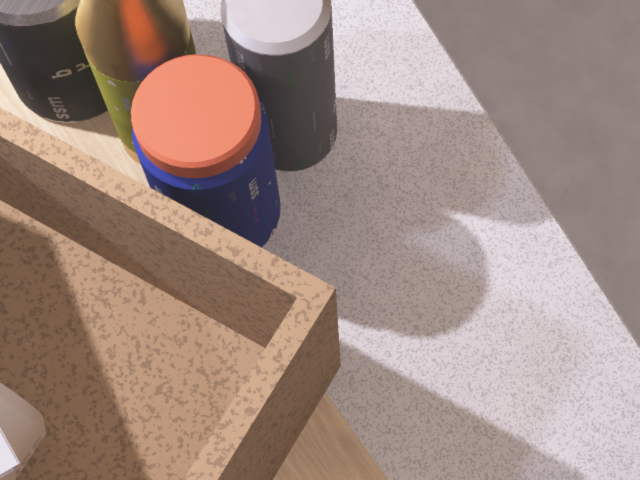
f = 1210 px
Seen from the camera, the can at pixel (288,72) lies at a depth of 22.9 inches.
Seen from the camera, the point at (58,335) lies at a depth of 25.5 inches.
Seen from the camera, the point at (562,76) lies at a depth of 57.4 inches.
Seen from the camera, the jar at pixel (208,144) lies at a depth of 21.9 inches.
Seen from the camera, the point at (370,453) lies at a depth of 24.5 inches.
